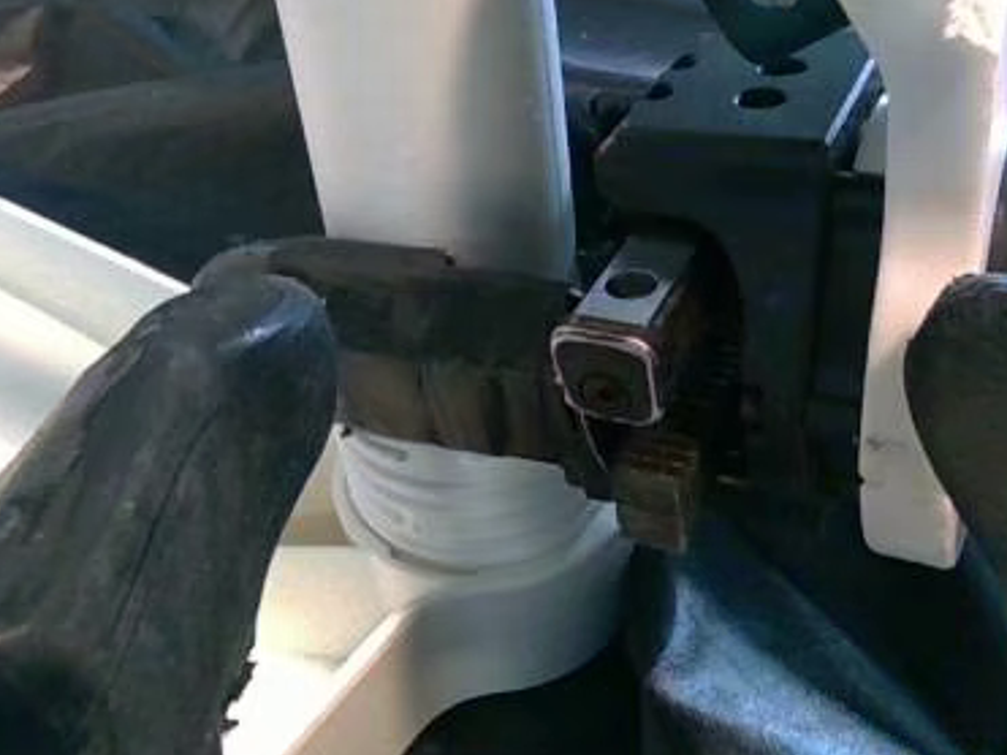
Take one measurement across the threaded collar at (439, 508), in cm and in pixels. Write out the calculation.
Real size ≈ 4.2 cm
Edge pixels: (331, 489), (585, 534)
Size in the image = √((585 − 331)² + (534 − 489)²) = 258 px
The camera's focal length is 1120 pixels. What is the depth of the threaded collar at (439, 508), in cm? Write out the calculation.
Depth = focal length × real size / size in the image = 1120 × 4.2 / 258 = 18.2 cm
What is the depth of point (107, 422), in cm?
7.0
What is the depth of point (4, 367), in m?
0.245
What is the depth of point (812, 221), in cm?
11.7
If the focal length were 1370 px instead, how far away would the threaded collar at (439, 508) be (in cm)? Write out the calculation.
Depth = focal length × real size / size in the image = 1370 × 4.2 / 258 = 22.3 cm
